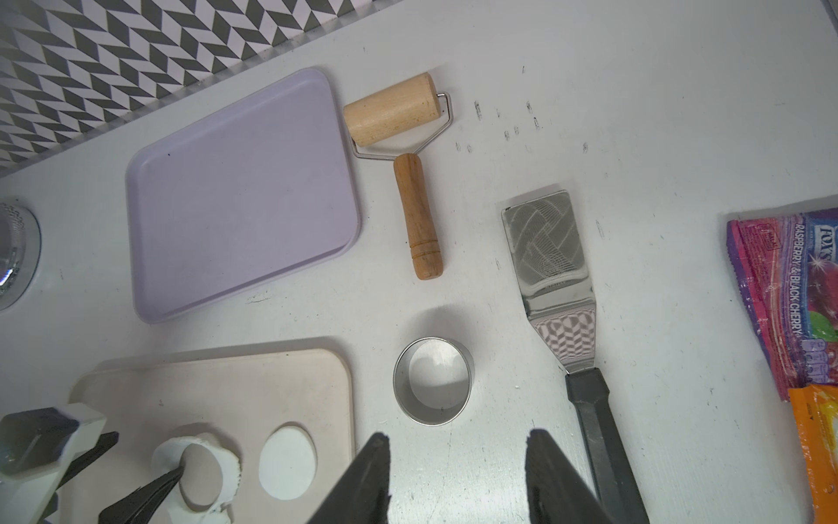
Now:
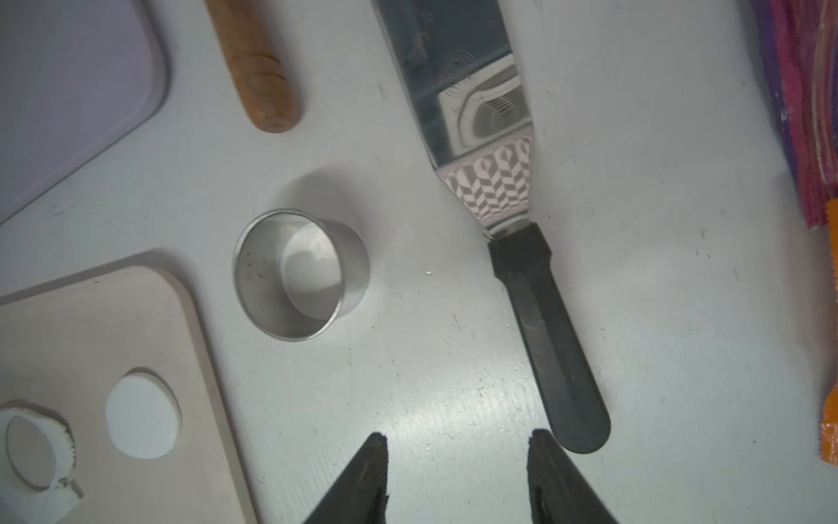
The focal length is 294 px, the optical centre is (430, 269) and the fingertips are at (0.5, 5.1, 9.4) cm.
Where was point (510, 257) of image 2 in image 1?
[581, 389]
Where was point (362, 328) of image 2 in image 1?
[463, 419]
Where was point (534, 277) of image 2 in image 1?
[598, 406]
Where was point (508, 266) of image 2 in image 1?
[580, 395]
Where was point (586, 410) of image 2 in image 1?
[632, 510]
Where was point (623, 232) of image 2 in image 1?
[656, 382]
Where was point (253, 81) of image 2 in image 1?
[427, 256]
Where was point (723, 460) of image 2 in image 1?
out of view
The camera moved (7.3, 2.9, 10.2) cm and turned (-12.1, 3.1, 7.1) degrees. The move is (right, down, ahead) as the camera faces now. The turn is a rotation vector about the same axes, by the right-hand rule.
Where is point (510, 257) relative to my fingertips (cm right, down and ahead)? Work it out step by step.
Match in image 1: (581, 389)
Lens distortion: small
Corrected for the turn = (581, 389) rotated by (12.1, -3.1, -7.1) degrees = (563, 303)
Shift in x = 563 - 510 = 53 px
Pixels from centre = 563 - 430 = 133 px
Depth = (focal length · move right - pixels from centre · move ahead) / shift = (294 · 7.3 - 133 · 10.2) / 53 = (2146.2 - 1356.6) / 53 = 789.6 / 53 = 14.9 cm
Right of the camera = (x - centre x) · depth / focal length = (510 - 430) · 14.9 / 294 = 4.1 cm
Down from the camera = (y - centre y) · depth / focal length = (257 - 269) · 14.9 / 294 = -0.6 cm
Offset = (right, down, depth) - fingertips = (4.1, -0.6, 14.9) - (0.5, 5.1, 9.4) = (3.6, -5.7, 5.5) cm
Between the fingers? no
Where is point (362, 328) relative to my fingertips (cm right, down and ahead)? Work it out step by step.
Match in image 1: (463, 419)
Lens distortion: small
Corrected for the turn = (463, 419) rotated by (12.1, -3.1, -7.1) degrees = (458, 343)
Shift in x = 458 - 362 = 96 px
Pixels from centre = 458 - 430 = 28 px
Depth = (focal length · move right - pixels from centre · move ahead) / shift = (294 · 7.3 - 28 · 10.2) / 96 = (2146.2 - 285.6) / 96 = 1860.6 / 96 = 19.4 cm
Right of the camera ≈ -4.5 cm
Down from the camera ≈ 3.6 cm
Offset = (right, down, depth) - fingertips = (-4.5, 3.6, 19.4) - (0.5, 5.1, 9.4) = (-5.0, -1.5, 10.0) cm
Between the fingers? no
